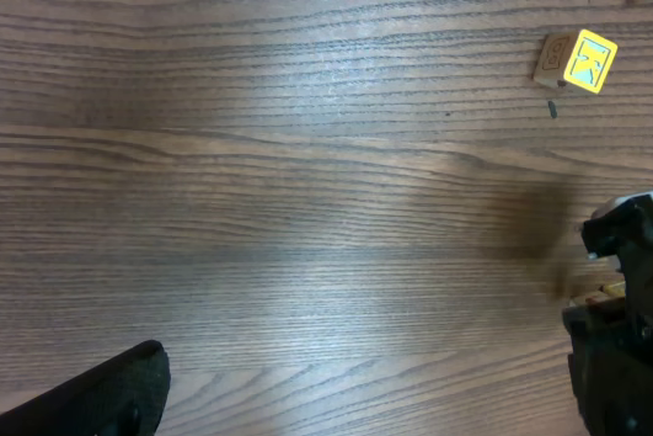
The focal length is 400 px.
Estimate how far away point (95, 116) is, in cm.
20.8
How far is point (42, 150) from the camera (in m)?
0.207
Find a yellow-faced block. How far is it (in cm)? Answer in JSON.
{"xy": [578, 54], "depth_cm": 23.4}
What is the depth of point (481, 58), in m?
0.251
